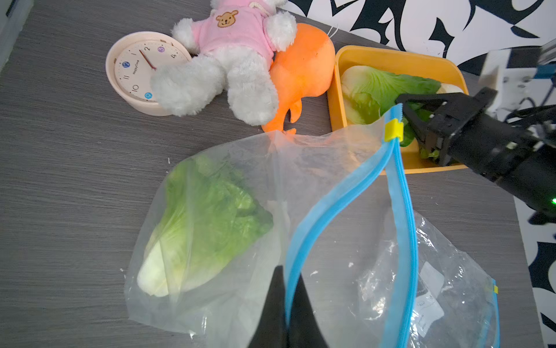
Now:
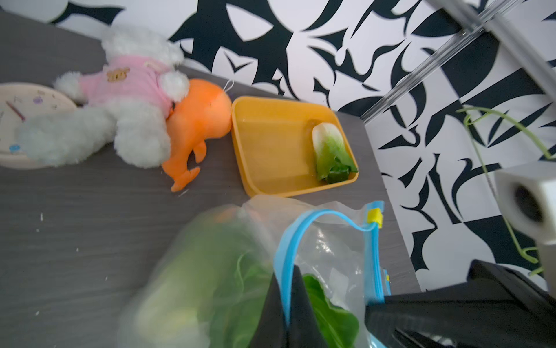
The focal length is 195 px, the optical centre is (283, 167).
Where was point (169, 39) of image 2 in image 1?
out of view
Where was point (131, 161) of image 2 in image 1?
[242, 117]
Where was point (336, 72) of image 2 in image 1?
[475, 9]
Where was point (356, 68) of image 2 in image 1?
[513, 2]
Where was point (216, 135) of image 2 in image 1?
[315, 93]
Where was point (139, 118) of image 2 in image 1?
[249, 69]
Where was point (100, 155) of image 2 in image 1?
[207, 107]
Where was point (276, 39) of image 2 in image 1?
out of view
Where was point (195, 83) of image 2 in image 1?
[302, 27]
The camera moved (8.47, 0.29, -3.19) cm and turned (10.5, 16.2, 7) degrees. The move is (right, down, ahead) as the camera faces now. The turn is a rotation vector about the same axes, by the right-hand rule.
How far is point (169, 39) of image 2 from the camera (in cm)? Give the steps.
In image 1: out of view, so can't triangulate
Depth ≈ 46.0 cm
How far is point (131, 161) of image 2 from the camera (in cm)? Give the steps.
In image 1: (242, 117)
Lens distortion: small
Without the rotation = (242, 117) rotated by (-10.5, -16.2, -7) degrees = (177, 160)
Parallax in x = 177 - 131 = 46 px
Pixels from centre = 177 - 283 = -106 px
Depth = (focal length × move right - pixels from centre × move ahead) / parallax = (195 × 8.47 - (-106) × (-3.19)) / 46 = (1651.65 - 338.14) / 46 = 1313.51 / 46 = 28.6 cm
